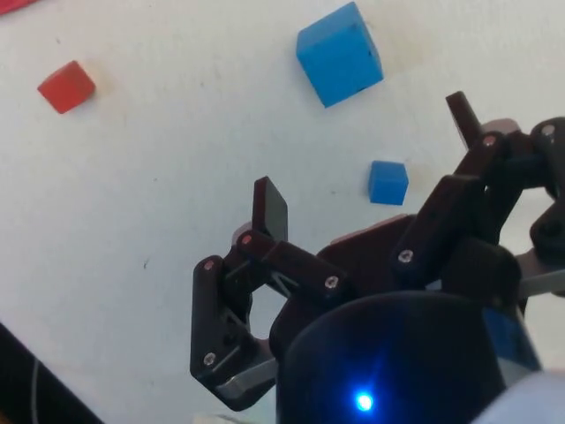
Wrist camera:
Horizontal move in the image needed to bring the small red cube at (67, 87) to the smaller blue cube at (389, 177): right.
the on-screen vertical direction for getting the small red cube at (67, 87) to the smaller blue cube at (389, 177) is down
